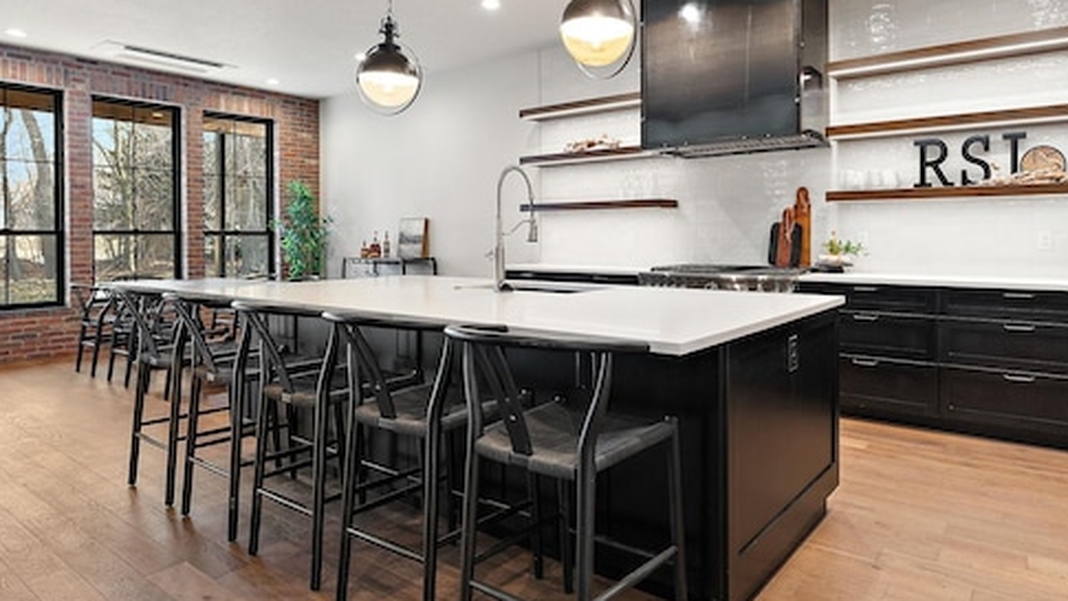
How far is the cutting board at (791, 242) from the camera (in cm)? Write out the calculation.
Edges: (777, 222), (777, 266)
Actual span ≈ 31.5 cm
Apparent span = 266 − 222 = 44 px
Focal length ≈ 680 px
Distance from the camera = focal length × actual span ÷ apparent span = 680 × 31.5 ÷ 44 = 486.8 cm
